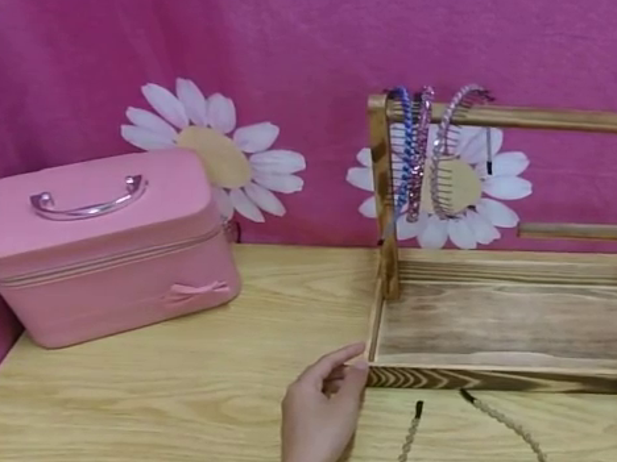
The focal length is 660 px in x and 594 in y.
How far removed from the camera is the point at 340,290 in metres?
0.697

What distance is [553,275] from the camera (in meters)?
0.634

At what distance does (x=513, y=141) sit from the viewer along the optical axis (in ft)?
2.001

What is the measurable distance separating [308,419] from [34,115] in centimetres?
41.0

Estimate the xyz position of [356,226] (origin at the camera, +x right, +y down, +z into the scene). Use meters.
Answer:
(0.053, -0.005, 0.724)

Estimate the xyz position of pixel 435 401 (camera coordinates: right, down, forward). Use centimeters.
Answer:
(11.0, 16.6, 56.8)

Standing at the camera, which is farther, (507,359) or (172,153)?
(172,153)

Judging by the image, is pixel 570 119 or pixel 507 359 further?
pixel 507 359

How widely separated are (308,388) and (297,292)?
0.179 m

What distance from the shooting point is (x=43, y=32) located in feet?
2.080

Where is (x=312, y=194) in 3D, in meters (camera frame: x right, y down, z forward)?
(0.006, -0.042, 0.689)

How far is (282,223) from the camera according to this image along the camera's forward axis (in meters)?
0.739

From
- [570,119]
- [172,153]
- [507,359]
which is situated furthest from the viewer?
[172,153]

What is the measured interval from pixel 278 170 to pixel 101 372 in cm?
25.8

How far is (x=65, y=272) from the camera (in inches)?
24.52

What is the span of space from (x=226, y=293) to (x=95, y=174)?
167mm

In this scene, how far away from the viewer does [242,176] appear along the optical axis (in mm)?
688

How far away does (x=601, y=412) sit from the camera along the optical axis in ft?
1.729

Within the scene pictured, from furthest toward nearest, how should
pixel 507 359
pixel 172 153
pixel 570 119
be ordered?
pixel 172 153 > pixel 507 359 > pixel 570 119

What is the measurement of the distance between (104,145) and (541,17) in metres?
0.442

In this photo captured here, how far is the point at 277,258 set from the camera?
757mm

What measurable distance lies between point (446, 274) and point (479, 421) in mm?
179
